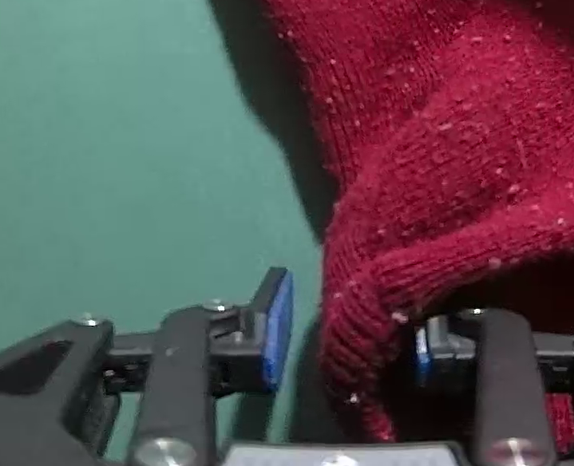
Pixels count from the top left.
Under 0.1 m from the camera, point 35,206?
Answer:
no
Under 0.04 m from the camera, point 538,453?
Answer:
no
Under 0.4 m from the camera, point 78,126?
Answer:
yes
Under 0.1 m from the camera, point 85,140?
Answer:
no
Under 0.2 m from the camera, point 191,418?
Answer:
yes
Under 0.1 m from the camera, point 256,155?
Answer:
no
